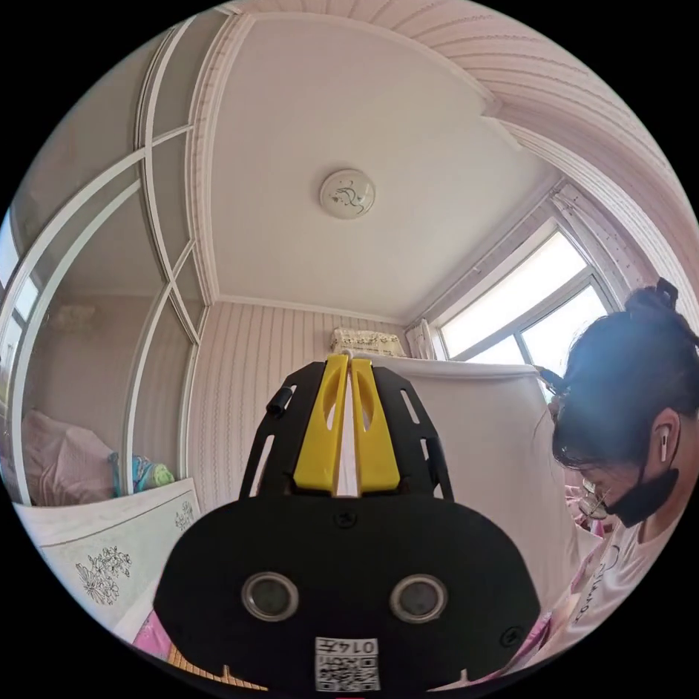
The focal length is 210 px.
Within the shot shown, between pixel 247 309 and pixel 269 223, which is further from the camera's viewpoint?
pixel 247 309

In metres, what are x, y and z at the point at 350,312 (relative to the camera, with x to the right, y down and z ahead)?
(0.014, -0.515, 2.844)

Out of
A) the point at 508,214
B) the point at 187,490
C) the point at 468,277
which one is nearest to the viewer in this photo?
the point at 187,490

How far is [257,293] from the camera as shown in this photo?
2314mm

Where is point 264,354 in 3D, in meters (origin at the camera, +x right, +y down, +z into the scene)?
(-0.942, 0.049, 2.206)

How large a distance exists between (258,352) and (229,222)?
1.362m

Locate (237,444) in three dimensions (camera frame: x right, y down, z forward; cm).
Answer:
(-107.3, 88.8, 169.7)

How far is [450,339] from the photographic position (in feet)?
9.408

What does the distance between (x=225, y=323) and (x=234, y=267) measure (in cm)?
65.9

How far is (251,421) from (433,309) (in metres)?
2.651

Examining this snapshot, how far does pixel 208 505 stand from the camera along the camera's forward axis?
1.329 metres

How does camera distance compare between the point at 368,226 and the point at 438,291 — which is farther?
the point at 438,291

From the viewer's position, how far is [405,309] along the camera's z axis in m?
2.900

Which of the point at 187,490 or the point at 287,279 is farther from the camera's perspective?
the point at 287,279

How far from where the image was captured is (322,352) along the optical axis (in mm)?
2449

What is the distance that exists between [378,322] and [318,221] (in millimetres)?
1715

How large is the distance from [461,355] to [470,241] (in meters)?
1.412

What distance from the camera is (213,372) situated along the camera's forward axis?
1.909 m

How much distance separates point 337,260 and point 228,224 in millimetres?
1131

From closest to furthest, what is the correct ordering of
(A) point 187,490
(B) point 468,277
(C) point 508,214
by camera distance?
1. (A) point 187,490
2. (C) point 508,214
3. (B) point 468,277

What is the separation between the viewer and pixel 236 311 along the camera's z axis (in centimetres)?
230.9

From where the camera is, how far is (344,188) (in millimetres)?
1340

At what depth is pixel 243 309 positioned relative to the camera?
2359 mm
